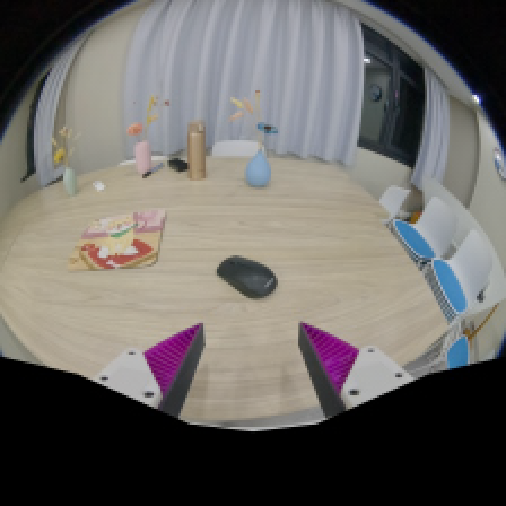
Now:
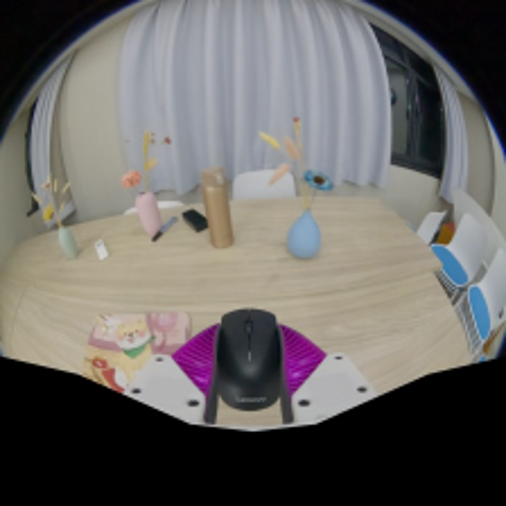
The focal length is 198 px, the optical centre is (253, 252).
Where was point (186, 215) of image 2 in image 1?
[171, 162]
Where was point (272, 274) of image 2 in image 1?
[230, 193]
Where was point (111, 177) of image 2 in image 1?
[108, 140]
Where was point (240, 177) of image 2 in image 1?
[219, 143]
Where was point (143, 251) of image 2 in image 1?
[134, 183]
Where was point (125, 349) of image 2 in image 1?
[112, 234]
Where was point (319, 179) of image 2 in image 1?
[268, 127]
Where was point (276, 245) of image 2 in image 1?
[238, 180]
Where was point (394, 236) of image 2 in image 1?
[342, 187]
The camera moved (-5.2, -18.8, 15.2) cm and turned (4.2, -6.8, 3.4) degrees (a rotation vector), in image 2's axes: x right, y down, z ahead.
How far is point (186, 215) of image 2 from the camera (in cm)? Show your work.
In image 1: (171, 162)
Lens distortion: too large to triangulate
Estimated depth: about 65.1 cm
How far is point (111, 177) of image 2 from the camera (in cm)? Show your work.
In image 1: (108, 140)
Lens distortion: too large to triangulate
Estimated depth: about 100.1 cm
